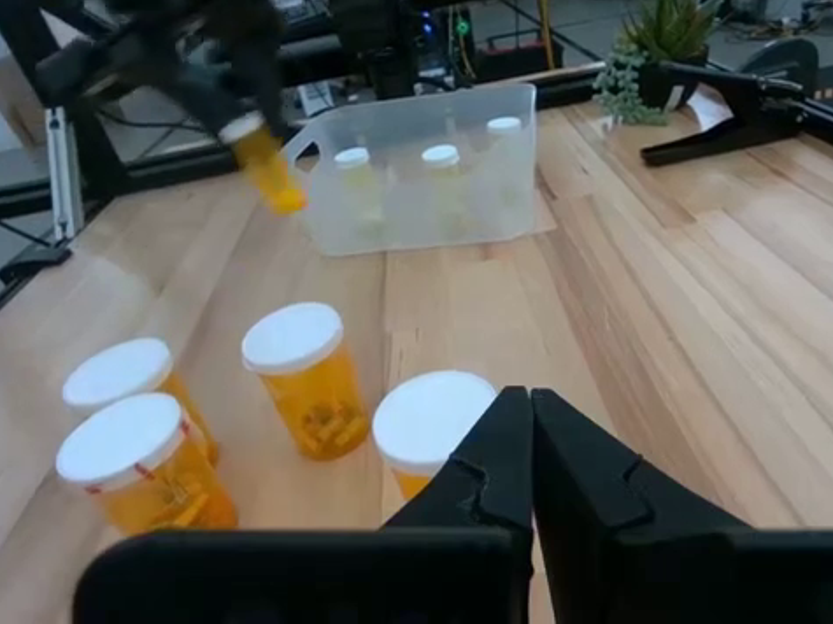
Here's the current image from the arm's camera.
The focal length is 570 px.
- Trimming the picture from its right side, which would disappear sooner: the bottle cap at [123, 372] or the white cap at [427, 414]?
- the white cap
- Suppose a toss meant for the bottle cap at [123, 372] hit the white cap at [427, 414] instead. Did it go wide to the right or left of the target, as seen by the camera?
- right
